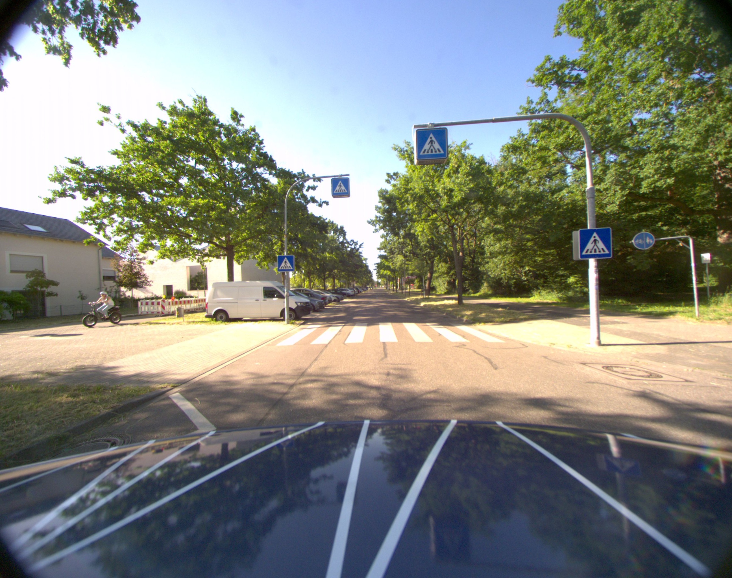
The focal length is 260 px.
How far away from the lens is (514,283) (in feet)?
84.5

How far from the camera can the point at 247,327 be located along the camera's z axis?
1151 cm

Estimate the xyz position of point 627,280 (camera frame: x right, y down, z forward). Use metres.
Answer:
(16.10, -0.70, 15.89)

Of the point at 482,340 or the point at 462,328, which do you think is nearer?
the point at 482,340

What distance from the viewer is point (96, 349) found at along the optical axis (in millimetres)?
8114

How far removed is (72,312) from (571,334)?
37.1 metres

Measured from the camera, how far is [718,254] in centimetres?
1262

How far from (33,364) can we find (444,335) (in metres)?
11.3

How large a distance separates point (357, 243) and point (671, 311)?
184 ft

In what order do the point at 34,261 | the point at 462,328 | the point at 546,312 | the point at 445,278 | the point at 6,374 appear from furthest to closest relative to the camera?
the point at 445,278 → the point at 34,261 → the point at 546,312 → the point at 462,328 → the point at 6,374

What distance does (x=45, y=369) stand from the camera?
606 cm

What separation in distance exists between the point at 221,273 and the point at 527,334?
46.0 meters

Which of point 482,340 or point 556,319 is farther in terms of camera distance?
point 556,319

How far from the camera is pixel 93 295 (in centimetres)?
2517

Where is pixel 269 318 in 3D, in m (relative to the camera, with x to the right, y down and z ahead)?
(-4.81, 1.29, 12.65)

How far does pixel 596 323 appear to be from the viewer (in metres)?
9.85

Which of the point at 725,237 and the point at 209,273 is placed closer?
the point at 725,237

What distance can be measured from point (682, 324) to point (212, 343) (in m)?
15.9

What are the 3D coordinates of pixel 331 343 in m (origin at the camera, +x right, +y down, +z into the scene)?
(-1.12, 1.60, 8.03)

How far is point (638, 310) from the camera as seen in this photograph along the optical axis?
11842 mm

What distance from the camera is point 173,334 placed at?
10.2m

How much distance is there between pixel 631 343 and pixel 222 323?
50.6ft

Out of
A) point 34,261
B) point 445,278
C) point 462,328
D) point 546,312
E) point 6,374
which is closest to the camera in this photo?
point 6,374
